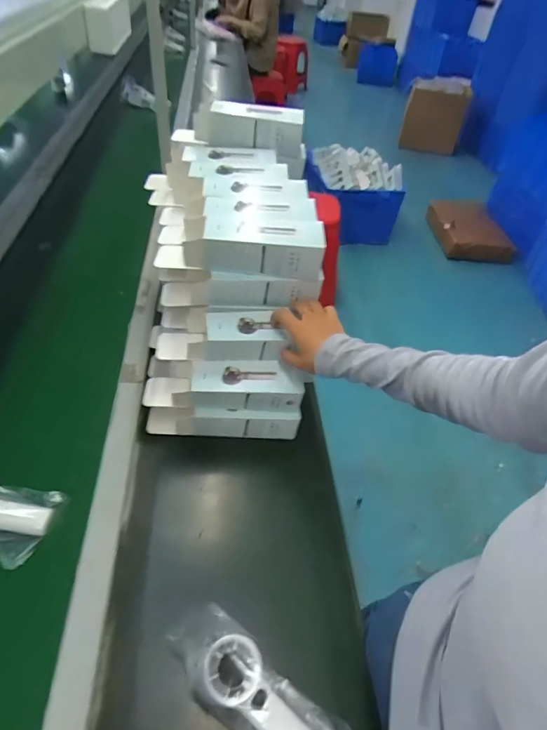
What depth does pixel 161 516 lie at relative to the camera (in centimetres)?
60.2

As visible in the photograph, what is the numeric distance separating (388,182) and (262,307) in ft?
7.338

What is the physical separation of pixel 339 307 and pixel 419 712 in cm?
211.2

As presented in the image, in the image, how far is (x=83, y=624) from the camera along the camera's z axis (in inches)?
19.55

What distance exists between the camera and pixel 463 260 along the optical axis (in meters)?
2.577

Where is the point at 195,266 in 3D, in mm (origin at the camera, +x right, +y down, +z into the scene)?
(-110, -138, 601)

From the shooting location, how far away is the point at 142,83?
1.810 metres

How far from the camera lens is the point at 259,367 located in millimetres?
638

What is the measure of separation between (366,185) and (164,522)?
234.3cm

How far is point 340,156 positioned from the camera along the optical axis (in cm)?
255.8

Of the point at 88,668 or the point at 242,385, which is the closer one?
the point at 88,668

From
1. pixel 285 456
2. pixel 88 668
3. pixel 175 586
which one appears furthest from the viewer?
pixel 285 456

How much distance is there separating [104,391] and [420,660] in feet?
2.088

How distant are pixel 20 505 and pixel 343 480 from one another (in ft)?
1.438

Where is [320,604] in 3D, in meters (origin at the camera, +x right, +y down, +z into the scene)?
(0.062, 0.312, 0.560)

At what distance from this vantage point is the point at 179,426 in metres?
0.665

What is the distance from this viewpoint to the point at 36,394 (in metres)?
0.769

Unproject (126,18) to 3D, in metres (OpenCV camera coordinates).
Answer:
(-0.214, -0.505, 0.624)

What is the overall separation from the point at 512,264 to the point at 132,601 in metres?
2.726

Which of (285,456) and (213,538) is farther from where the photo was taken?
(285,456)

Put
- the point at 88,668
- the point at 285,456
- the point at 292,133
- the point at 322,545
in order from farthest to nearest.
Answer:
the point at 292,133
the point at 285,456
the point at 322,545
the point at 88,668

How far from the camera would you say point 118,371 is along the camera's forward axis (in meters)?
0.775
